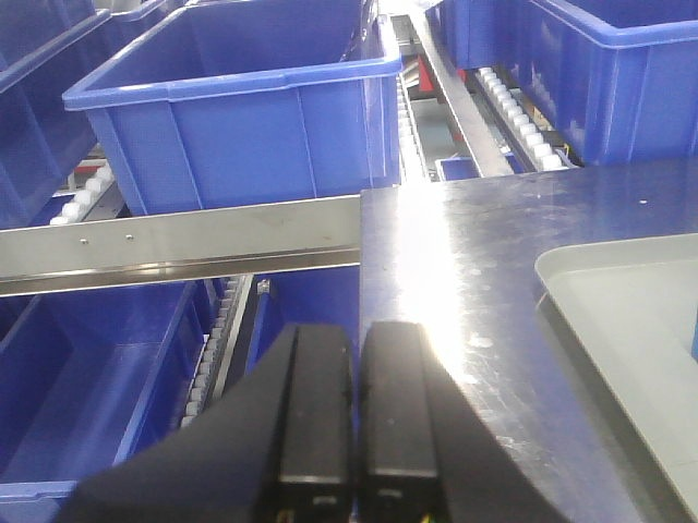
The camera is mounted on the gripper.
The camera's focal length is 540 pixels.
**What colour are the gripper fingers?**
The gripper fingers are black.

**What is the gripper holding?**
nothing

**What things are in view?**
blue bins, metal rails, rollers, a metal surface, a pale tray, black gripper fingers

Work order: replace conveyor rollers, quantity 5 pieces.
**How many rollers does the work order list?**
The work order lists 5 pieces.

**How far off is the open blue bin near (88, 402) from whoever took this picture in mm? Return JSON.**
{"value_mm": 1120}

